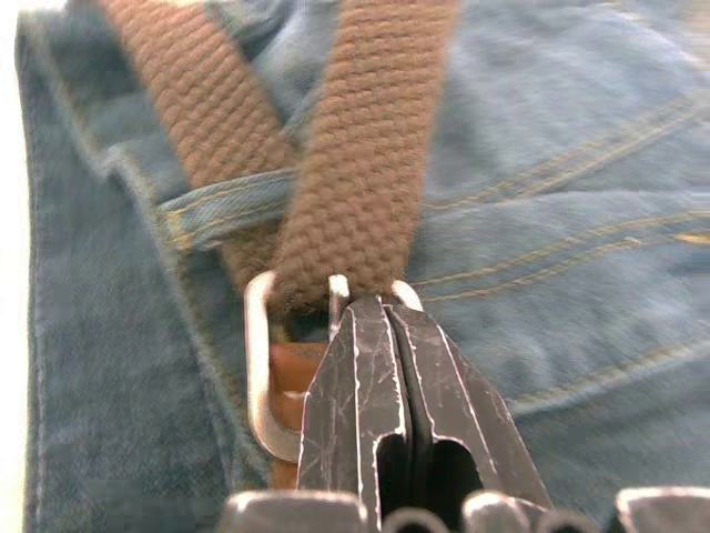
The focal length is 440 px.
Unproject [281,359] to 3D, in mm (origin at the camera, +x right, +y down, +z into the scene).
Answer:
(-15, 19, 91)

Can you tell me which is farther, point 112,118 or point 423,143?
point 112,118

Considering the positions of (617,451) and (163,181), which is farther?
(163,181)

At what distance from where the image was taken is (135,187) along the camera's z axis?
131mm

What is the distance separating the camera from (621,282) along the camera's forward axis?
124 mm

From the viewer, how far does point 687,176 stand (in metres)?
0.152

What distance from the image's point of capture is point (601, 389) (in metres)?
0.109

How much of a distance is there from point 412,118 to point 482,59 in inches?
3.59

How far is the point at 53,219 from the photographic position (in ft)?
0.433

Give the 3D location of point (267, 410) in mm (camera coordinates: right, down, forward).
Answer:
(-17, 29, 87)

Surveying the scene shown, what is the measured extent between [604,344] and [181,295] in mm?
113

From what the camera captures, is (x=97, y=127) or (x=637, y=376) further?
(x=97, y=127)

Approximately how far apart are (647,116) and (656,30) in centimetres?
6.2

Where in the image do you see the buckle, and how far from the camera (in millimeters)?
(257, 372), 90 millimeters

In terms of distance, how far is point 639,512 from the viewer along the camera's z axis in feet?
0.156

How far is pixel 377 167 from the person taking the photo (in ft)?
0.357

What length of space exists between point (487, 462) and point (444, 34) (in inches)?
4.45

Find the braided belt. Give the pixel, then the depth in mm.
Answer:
[362, 167], 108 mm

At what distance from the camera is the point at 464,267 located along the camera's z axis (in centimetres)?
12.3
